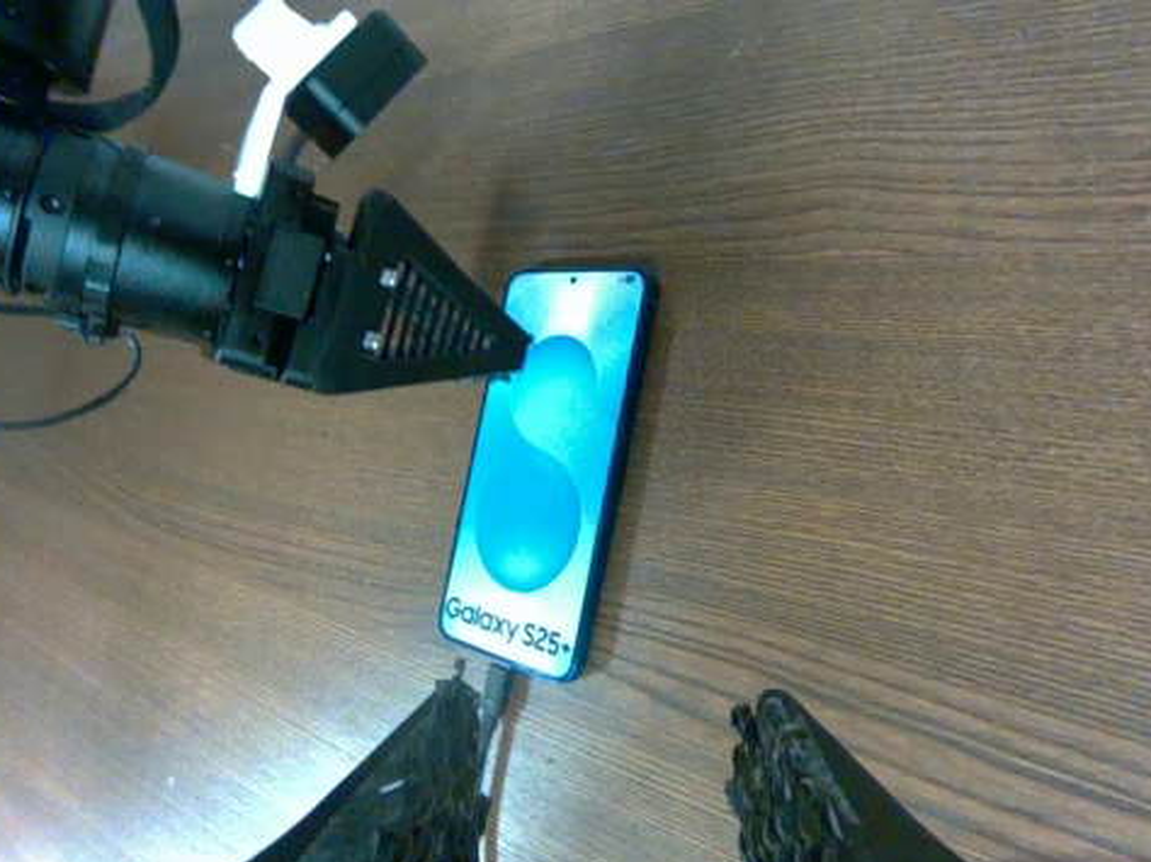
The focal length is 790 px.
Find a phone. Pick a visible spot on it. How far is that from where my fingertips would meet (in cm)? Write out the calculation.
Where the fingertips would meet: pixel (617, 724), depth: about 9.5 cm
Phone: pixel (547, 460), depth: about 31.0 cm
Forward = object depth - fingertip depth = 31.0 - 9.5 = 21.5 cm
Right of the fingertips: about -2.8 cm
Down from the fingertips: about -2.5 cm
Distance = sqrt(forward^2 + right^2 + down^2) = sqrt(21.5^2 + (-2.8)^2 + (-2.5)^2) = 21.8 cm
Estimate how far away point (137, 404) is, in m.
0.53
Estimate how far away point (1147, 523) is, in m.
0.21
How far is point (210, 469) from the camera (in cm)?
46.4
